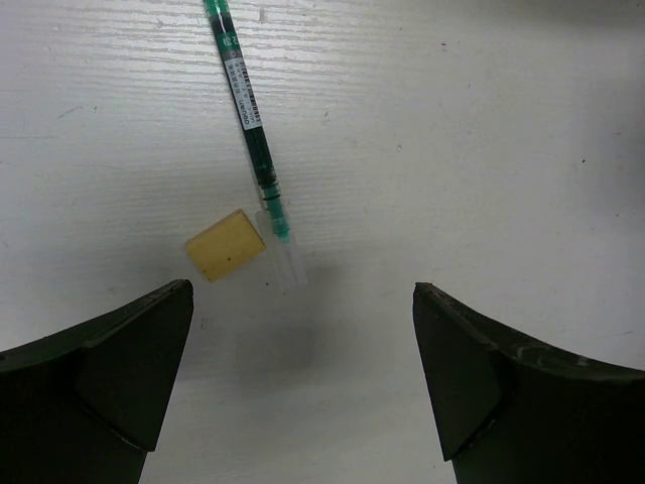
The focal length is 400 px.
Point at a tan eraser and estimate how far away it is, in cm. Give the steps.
Position in the image: (232, 242)
Endpoints: (196, 265), (254, 228)
Span in pixels = √((254 − 196)² + (265 − 228)²) = 69 px
True span ≈ 3.3 cm
Distance = focal length × true span / span in pixels = 400 × 3.3 / 69 = 19.1 cm
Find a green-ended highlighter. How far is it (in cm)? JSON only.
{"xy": [276, 231], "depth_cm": 19.7}
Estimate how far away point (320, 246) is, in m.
0.21
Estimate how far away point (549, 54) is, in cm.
21.0
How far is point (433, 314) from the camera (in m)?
0.12
